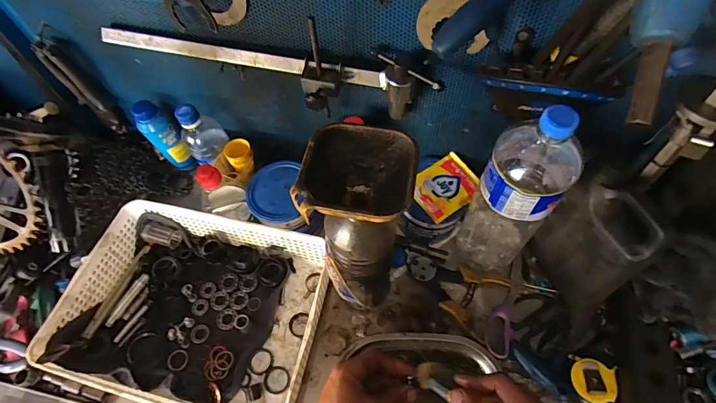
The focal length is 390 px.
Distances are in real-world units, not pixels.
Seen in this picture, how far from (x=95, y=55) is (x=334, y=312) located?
1.675ft

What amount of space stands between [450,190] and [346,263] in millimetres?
212

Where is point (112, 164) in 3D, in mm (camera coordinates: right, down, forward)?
(-413, -63, 661)

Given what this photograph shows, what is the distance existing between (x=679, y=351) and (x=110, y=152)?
0.871 meters

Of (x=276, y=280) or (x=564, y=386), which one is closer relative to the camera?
(x=564, y=386)

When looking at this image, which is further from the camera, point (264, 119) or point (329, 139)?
point (264, 119)

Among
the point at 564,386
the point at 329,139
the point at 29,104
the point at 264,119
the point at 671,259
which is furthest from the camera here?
the point at 29,104

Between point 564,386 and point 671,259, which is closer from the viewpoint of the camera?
point 671,259

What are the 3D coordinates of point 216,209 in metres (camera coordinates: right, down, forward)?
(-0.208, 0.012, 0.576)

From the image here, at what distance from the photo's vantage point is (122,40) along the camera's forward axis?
1.619 ft

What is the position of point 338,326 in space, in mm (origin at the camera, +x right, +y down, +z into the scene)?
(-28, 181, 569)

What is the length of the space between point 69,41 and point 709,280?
2.793 feet

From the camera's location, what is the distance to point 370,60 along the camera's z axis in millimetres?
472

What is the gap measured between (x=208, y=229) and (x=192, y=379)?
211mm

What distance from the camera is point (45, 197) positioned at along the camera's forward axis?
425 millimetres

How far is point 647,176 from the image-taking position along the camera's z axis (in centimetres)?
46.6

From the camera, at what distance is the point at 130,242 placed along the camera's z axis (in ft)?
1.985

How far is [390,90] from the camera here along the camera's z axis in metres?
0.471

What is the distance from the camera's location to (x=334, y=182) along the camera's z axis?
1.181ft

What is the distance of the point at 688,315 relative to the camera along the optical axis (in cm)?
47.4

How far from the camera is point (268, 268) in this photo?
0.599 metres

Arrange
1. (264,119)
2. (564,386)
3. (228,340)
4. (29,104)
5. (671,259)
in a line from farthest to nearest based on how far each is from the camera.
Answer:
(29,104)
(264,119)
(228,340)
(564,386)
(671,259)

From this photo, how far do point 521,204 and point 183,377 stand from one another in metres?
0.484
